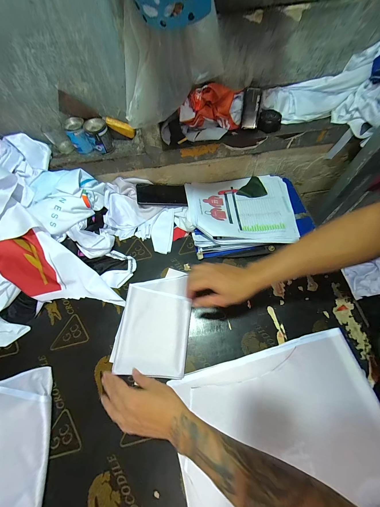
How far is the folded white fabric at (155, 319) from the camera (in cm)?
49.9
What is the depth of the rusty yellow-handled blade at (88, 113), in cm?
48.6
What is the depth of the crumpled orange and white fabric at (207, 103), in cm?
51.1
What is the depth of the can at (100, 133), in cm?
49.9
